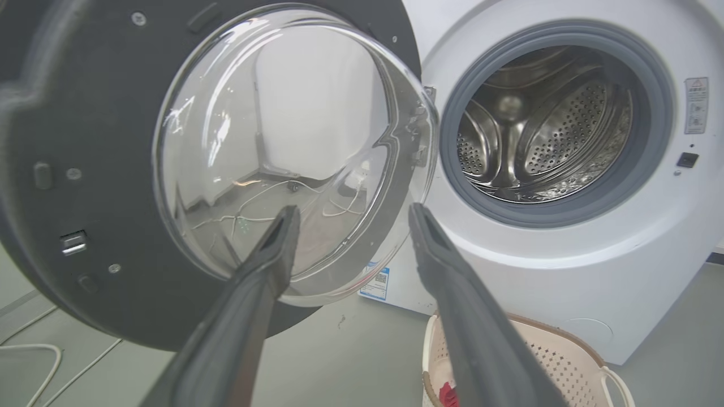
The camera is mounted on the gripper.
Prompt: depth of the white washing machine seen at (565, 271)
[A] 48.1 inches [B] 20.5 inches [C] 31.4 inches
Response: B

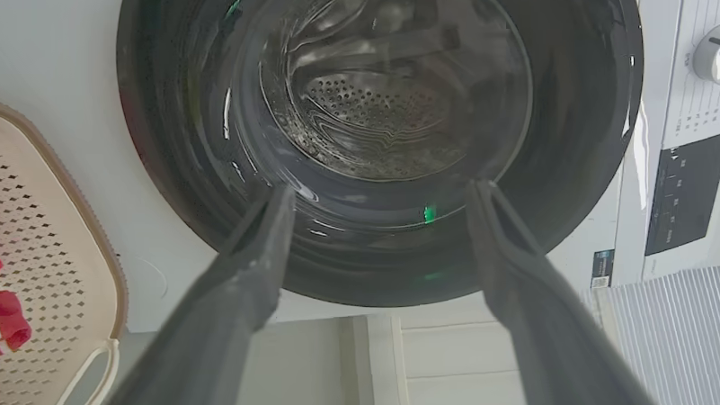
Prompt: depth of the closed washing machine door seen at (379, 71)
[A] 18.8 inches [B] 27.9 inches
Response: A

